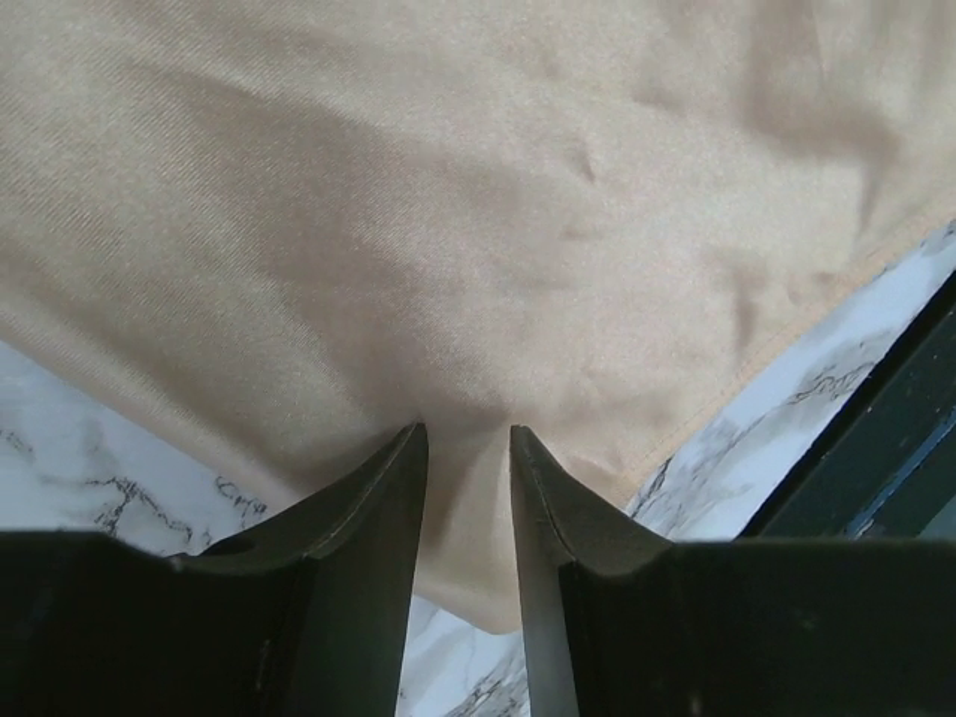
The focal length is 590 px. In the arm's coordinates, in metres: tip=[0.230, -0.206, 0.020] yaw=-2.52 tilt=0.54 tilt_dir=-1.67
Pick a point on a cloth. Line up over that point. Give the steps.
Cloth: pixel (303, 227)
Going straight down, the gripper lands at: (444, 418)
Error right in the image ≈ -0.029 m
Error up in the image ≈ 0.055 m
Image right, in the arm's axes = (cos(yaw), sin(yaw)) = (cos(-2.52), sin(-2.52)) = (-0.813, -0.582)
Image up, in the arm's axes = (-sin(yaw), cos(yaw)) = (0.582, -0.813)
Move = error right × image right + error up × image up = -0.029 × (-0.813, -0.582) + 0.055 × (0.582, -0.813) = (0.056, -0.028) m
New position = tip + move = (0.230, -0.206) + (0.056, -0.028) = (0.286, -0.234) m
Distance to move = √(0.056² + (-0.028)²) = 0.063 m
Already lined up (within 0.02 m)? 0.063 ≥ 0.02, so no
